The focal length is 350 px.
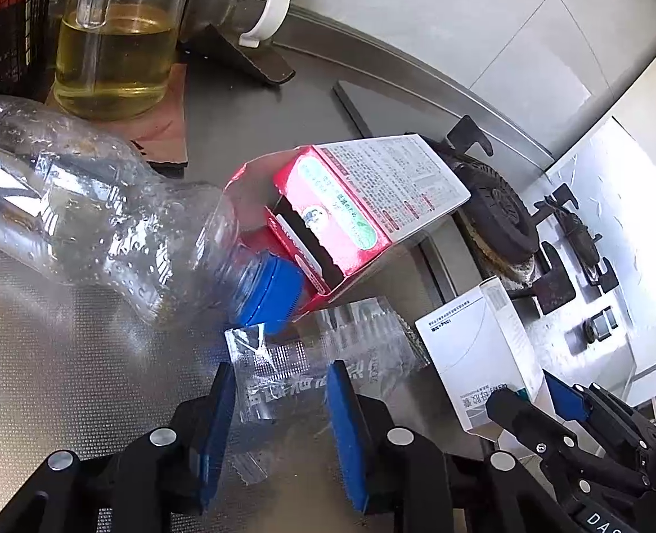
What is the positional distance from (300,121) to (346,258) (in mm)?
175

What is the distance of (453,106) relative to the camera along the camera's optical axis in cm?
53.6

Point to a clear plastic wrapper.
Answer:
[311, 367]

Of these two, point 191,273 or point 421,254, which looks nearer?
point 191,273

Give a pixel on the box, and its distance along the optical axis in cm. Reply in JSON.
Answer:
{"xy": [485, 367], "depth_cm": 15.7}

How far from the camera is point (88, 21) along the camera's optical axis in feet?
0.299

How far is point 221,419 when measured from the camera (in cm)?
8.6

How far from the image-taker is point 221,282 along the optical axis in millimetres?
113

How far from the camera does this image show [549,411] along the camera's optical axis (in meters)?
0.160

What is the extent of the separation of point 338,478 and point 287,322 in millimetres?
76

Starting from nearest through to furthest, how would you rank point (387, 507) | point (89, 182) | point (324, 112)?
point (387, 507) < point (89, 182) < point (324, 112)

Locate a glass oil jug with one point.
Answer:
(120,35)

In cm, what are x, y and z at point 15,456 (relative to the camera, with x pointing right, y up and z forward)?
(-11.1, -6.8, 7.1)

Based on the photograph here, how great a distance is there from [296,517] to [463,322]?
4.73 inches

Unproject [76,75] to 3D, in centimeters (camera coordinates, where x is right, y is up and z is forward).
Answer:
(-13.8, 11.4, 13.6)

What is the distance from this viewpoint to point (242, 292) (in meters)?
0.119

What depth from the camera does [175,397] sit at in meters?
0.119

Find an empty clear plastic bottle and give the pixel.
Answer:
(80, 210)

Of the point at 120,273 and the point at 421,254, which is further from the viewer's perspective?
the point at 421,254

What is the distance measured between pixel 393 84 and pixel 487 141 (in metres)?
0.190

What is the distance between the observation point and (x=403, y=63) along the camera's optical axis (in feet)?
1.427
